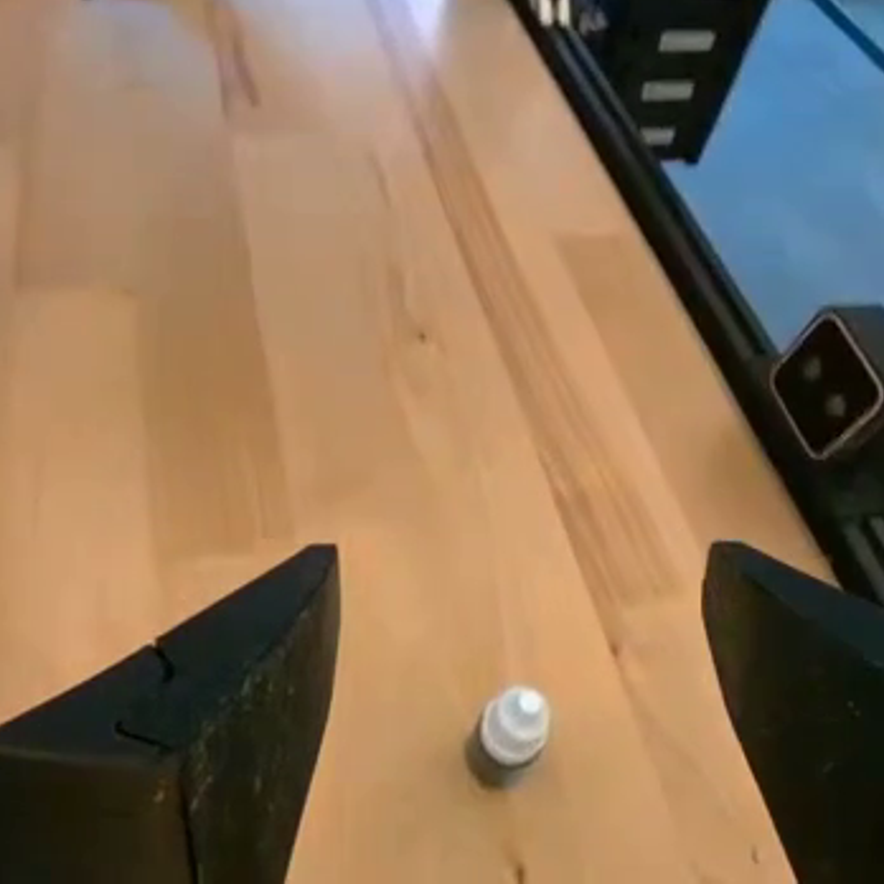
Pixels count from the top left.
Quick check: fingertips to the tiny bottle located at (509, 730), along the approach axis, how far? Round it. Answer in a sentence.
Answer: The forward offset of the tiny bottle located at (509, 730) from the gripper's fingertips along the gripper's pointing direction is 9 centimetres.
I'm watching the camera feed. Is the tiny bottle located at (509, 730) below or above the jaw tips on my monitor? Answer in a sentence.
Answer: In the picture, the tiny bottle located at (509, 730) is below the jaw tips.
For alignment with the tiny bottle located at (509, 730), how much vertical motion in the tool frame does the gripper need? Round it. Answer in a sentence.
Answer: In the gripper frame, the vertical correction needed to align with the tiny bottle located at (509, 730) is 10 centimetres down.
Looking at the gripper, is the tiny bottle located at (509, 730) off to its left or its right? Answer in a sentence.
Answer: Compared with the jaws, the tiny bottle located at (509, 730) is off to the right.
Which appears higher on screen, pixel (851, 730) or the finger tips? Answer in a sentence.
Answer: The finger tips are higher in the camera image.
